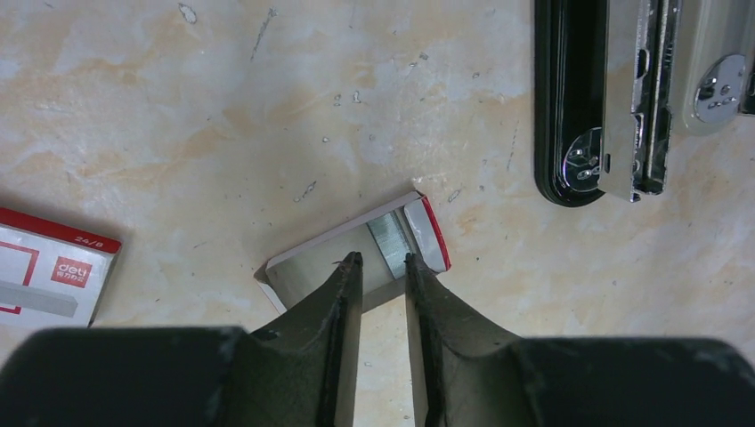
Looking at this frame, how far are the fingertips from the red-and-white box at (x=56, y=257)?
11.1 cm
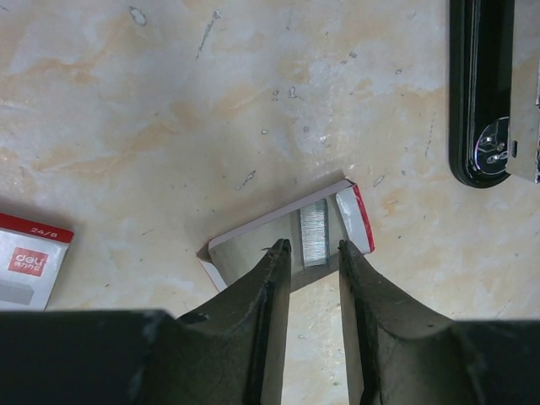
Looking at this frame, how far are the fingertips from the red-and-white box at (x=9, y=249)?
10.9 cm
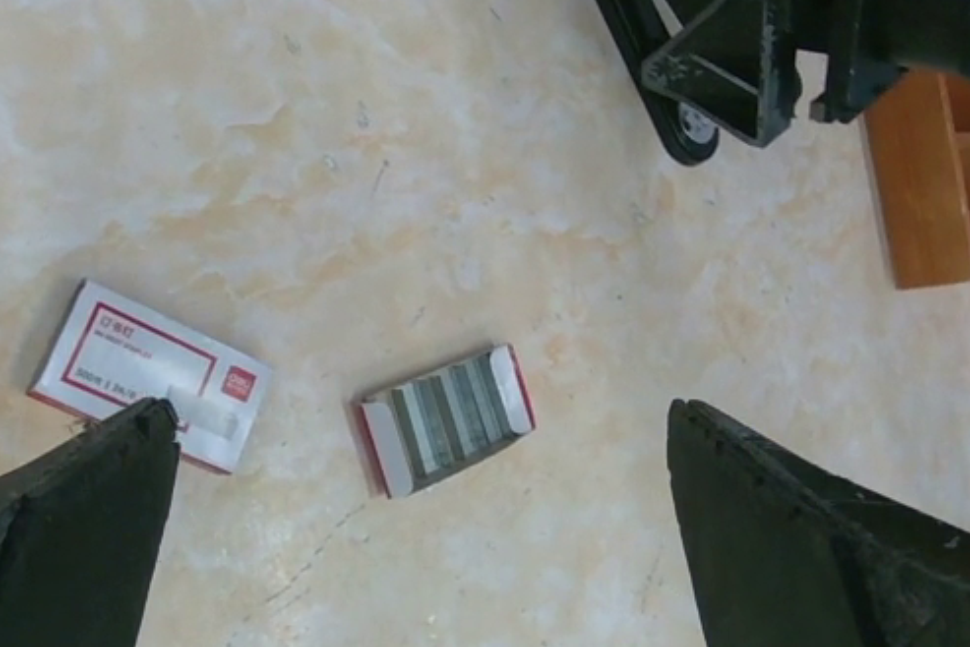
Looking at this frame, how far are the fingertips from the box at (x=130, y=356)?
14.6 cm
